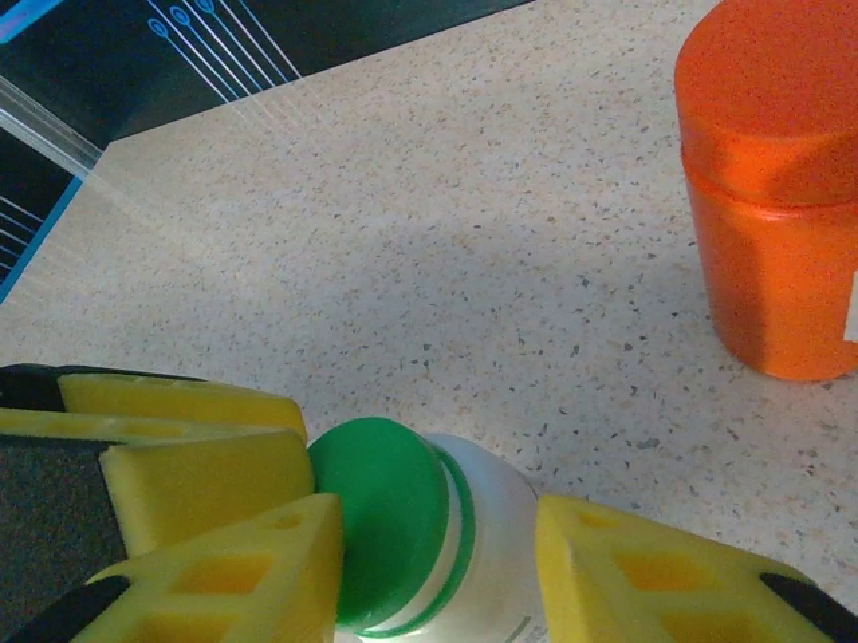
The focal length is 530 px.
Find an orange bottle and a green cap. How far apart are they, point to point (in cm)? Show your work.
Orange bottle: at (767, 67), depth ~ 9.8 cm
Green cap: at (370, 461), depth ~ 10.4 cm
Difference in the image plane ~ 10.7 cm
Depth difference = 10.4 - 9.8 = 0.6 cm
Straight-line distance = sqrt(difference in the image plane**2 + depth difference**2) = sqrt(10.7**2 + 0.6**2) = 10.7 cm
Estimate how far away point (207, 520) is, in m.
0.084
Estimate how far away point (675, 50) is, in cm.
26.2
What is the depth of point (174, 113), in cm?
58.3
